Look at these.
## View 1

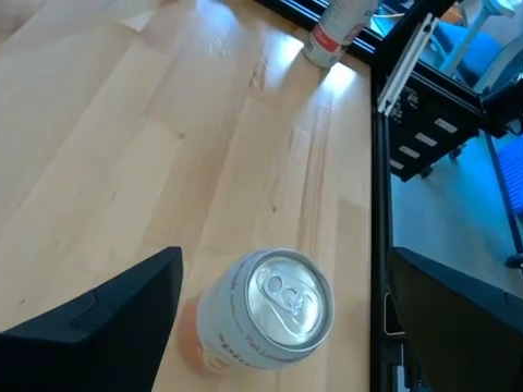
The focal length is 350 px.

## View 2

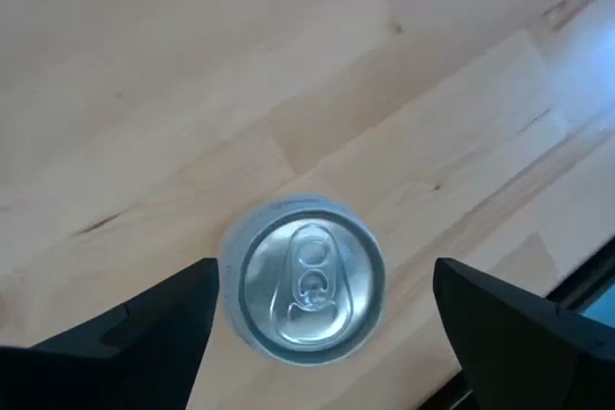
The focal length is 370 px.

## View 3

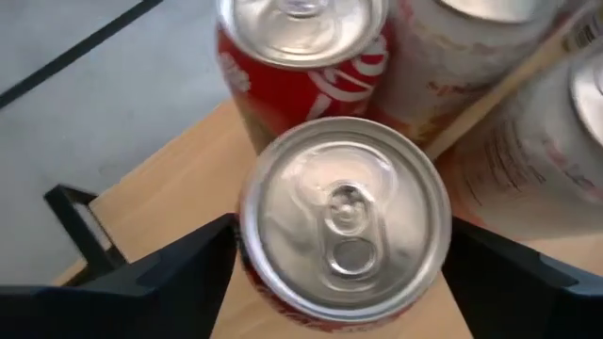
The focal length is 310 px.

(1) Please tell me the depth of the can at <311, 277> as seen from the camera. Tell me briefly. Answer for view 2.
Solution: 5.0 in or so.
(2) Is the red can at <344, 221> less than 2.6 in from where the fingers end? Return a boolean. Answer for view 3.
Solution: true
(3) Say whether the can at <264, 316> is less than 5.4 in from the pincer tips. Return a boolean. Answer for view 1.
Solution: true
